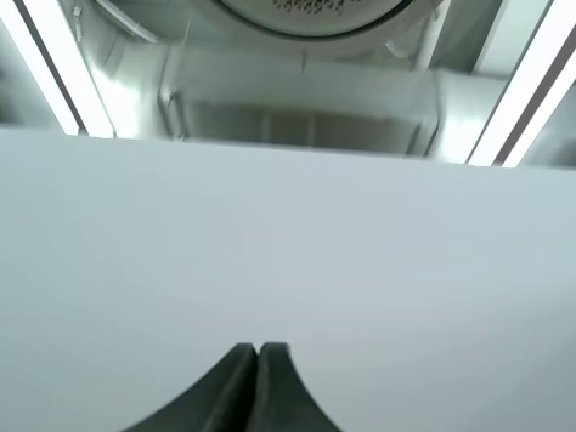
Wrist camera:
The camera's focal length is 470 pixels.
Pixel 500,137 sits 1.91 metres from the camera.
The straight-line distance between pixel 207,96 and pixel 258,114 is 0.25 metres.
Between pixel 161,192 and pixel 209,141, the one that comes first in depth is pixel 161,192.
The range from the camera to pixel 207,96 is 2.20 metres.
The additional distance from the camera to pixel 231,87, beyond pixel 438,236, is 1.63 metres.
